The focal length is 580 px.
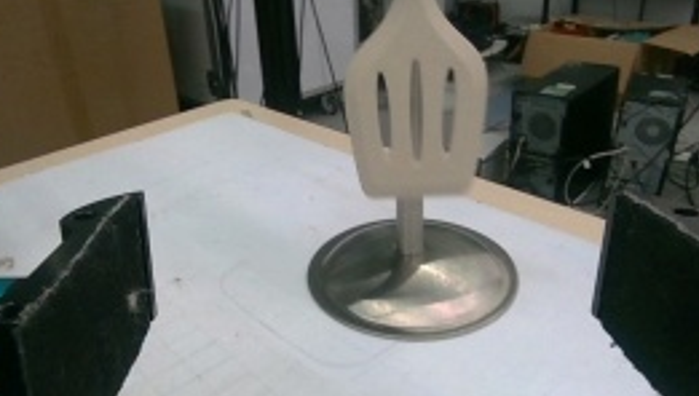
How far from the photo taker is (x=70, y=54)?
1809 mm

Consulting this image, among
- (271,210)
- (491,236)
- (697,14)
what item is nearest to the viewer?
(491,236)

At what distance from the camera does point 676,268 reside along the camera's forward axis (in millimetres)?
83

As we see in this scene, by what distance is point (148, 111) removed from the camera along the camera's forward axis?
2035 millimetres

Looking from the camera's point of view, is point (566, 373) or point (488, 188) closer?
point (566, 373)

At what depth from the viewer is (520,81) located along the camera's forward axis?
2.816 metres

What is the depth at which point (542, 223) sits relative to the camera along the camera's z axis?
0.480 meters

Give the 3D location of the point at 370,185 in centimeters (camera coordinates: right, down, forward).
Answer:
(1.3, -0.8, 37.4)

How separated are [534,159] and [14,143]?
63.64 inches

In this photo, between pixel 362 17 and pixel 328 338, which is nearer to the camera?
pixel 328 338

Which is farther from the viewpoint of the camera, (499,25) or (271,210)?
(499,25)

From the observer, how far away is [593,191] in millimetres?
1750

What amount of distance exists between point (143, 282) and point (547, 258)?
38.2 cm

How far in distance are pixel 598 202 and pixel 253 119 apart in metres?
1.315

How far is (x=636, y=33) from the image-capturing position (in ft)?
8.385

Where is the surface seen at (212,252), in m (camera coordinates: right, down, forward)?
(-0.109, 0.044, 0.458)

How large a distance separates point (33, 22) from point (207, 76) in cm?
73.0

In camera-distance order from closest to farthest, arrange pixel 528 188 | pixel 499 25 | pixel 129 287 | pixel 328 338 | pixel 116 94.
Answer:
pixel 129 287
pixel 328 338
pixel 528 188
pixel 116 94
pixel 499 25

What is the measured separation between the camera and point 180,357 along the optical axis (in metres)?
0.350

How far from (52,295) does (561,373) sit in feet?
1.039

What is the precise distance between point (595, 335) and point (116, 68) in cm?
188.7

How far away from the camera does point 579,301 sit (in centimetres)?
38.7

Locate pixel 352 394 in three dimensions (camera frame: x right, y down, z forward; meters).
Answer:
(0.001, 0.109, 0.321)
